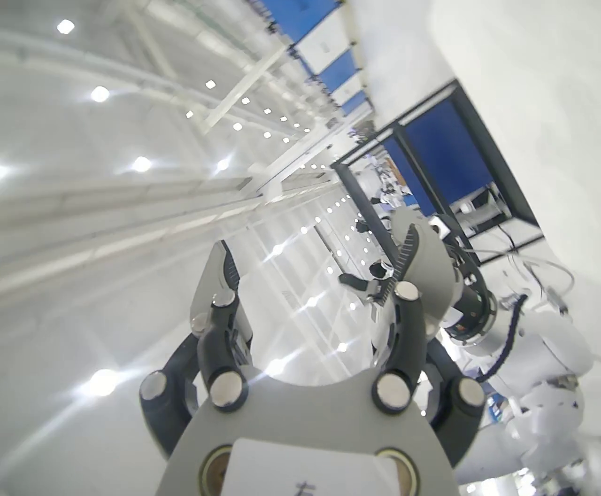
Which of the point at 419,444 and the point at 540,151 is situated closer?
the point at 419,444

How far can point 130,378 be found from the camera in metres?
2.96

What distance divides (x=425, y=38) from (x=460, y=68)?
2252 millimetres

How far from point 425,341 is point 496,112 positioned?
537mm

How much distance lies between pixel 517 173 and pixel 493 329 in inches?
15.95

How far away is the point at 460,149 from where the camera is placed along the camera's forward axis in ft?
4.27

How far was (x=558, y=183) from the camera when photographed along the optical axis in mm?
350

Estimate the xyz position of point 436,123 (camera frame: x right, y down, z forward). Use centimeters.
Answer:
(74.8, -66.6, 130.5)

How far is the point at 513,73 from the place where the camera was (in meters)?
0.32

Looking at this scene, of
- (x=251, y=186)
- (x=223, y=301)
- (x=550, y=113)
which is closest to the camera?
(x=223, y=301)

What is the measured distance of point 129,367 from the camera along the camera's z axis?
9.864 feet

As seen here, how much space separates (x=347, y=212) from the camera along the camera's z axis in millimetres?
8084

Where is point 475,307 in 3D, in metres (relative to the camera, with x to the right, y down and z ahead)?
(0.180, 0.076, 0.239)

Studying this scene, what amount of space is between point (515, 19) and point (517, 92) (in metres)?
0.11

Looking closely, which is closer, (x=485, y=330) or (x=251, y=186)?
(x=485, y=330)

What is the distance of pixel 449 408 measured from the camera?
7.0 cm

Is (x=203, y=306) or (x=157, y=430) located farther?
(x=203, y=306)

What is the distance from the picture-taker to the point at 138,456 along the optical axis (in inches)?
103.84

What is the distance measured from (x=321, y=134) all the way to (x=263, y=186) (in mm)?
1949

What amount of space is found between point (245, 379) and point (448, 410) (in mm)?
65

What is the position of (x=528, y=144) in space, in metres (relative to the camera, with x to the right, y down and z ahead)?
(0.380, -0.161, 0.374)

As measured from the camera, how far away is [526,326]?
226 millimetres

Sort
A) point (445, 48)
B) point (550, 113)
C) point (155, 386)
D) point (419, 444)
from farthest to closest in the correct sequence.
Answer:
point (445, 48) → point (550, 113) → point (155, 386) → point (419, 444)
